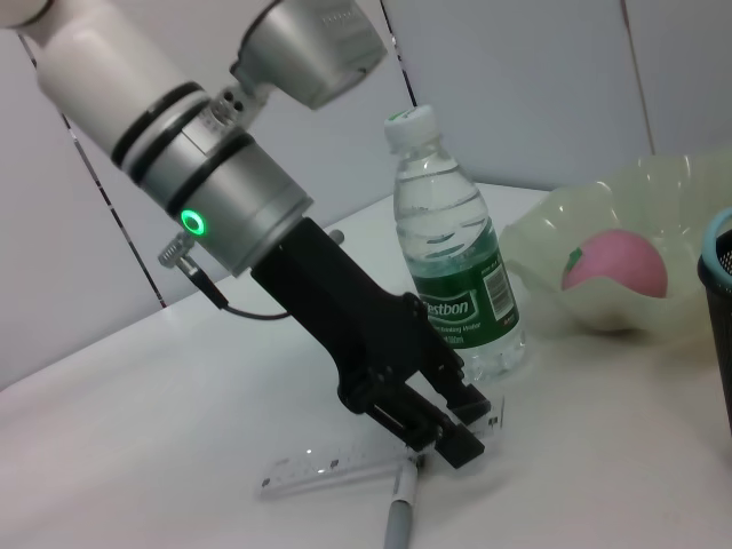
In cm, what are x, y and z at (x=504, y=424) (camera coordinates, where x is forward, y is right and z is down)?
(40.8, 7.7, 8.7)

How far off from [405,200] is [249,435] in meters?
0.206

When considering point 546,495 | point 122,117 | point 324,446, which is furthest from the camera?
point 324,446

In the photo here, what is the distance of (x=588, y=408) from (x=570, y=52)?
0.367 meters

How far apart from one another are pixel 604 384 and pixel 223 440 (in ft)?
0.875

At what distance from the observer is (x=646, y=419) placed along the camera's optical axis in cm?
37.3

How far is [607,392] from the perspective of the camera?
0.403 meters

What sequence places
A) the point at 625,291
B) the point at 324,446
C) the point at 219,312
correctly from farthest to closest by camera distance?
the point at 219,312, the point at 324,446, the point at 625,291

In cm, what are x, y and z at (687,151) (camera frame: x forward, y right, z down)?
(56.2, 25.2, -10.0)

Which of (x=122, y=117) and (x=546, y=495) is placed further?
(x=546, y=495)

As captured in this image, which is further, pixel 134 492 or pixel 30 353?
pixel 30 353

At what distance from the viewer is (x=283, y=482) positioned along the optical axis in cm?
43.2

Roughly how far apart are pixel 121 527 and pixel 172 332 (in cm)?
31.9

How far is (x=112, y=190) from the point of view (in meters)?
0.786

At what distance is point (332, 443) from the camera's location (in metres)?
0.452

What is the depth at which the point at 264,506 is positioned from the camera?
1.367 feet

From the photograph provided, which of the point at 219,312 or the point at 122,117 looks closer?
the point at 122,117

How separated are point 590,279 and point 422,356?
0.395 ft

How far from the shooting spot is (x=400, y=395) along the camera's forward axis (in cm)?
33.3

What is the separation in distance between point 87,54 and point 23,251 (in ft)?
1.730

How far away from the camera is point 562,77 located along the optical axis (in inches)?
25.80

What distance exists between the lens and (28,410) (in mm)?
680

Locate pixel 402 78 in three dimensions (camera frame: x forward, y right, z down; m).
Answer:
(0.921, 0.037, -0.262)
